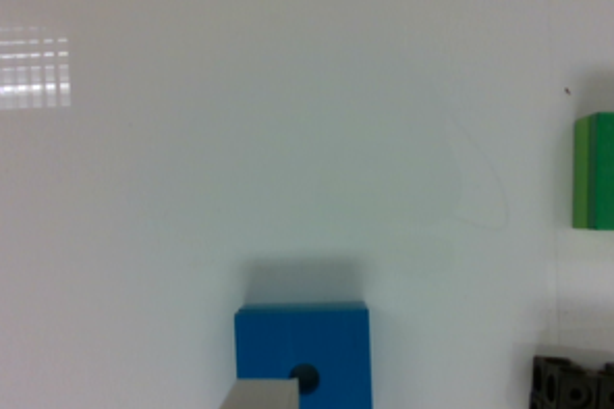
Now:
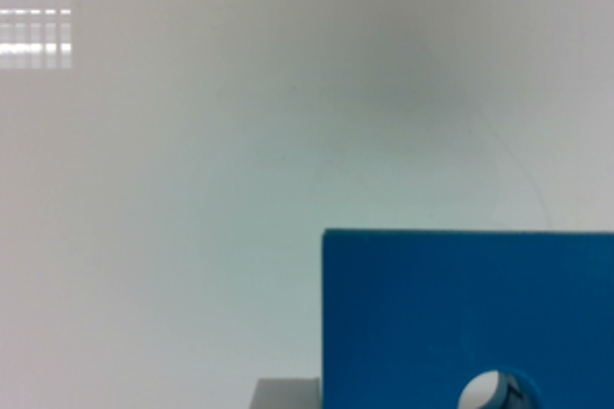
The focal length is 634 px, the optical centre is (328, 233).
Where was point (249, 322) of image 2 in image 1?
[190, 379]
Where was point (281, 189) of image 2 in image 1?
[208, 280]
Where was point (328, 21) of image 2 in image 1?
[237, 156]
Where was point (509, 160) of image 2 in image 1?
[375, 251]
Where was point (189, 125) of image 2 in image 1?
[138, 236]
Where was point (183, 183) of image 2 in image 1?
[136, 279]
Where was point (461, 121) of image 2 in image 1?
[338, 224]
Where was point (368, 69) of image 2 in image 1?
[267, 189]
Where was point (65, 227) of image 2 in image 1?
[51, 315]
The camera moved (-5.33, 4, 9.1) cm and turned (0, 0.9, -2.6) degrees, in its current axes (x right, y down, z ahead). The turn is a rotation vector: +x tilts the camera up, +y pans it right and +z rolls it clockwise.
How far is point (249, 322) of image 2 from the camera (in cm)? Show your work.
Same point in image 1: (190, 379)
Lens distortion: small
With the camera's turn undone = (190, 379) rotated by (0, -0.9, 2.6) degrees = (173, 373)
Disparity in x = 173 − 249 = -76 px
Pixels from centre = 173 − 328 = -155 px
Depth = (focal length × move right − pixels from centre × move ahead) ÷ disparity = (634 × (-5.33) − (-155) × 9.1) ÷ (-76) = (-3379.22 − (-1410.5)) ÷ (-76) = -1968.72 ÷ (-76) = 25.9 cm
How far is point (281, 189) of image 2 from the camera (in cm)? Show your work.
Same point in image 1: (208, 280)
Lens distortion: small
With the camera's turn undone = (208, 280) rotated by (0, -0.9, 2.6) degrees = (196, 274)
Disparity in x = 196 − 281 = -85 px
Pixels from centre = 196 − 328 = -132 px
Depth = (focal length × move right − pixels from centre × move ahead) ÷ disparity = (634 × (-5.33) − (-132) × 9.1) ÷ (-85) = (-3379.22 − (-1201.2)) ÷ (-85) = -2178.02 ÷ (-85) = 25.6 cm
